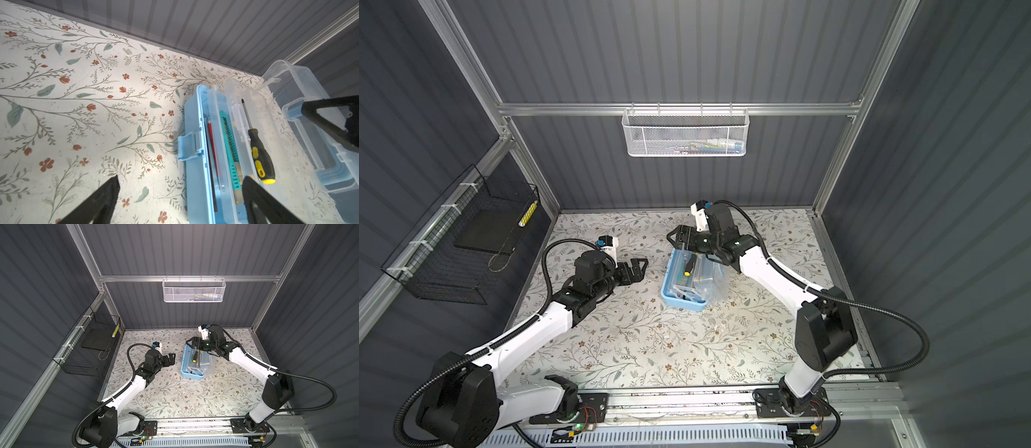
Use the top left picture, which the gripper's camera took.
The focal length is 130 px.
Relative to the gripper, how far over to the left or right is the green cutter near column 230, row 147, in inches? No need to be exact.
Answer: 4in right
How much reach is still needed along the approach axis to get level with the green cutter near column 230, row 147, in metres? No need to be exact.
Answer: 0.13m
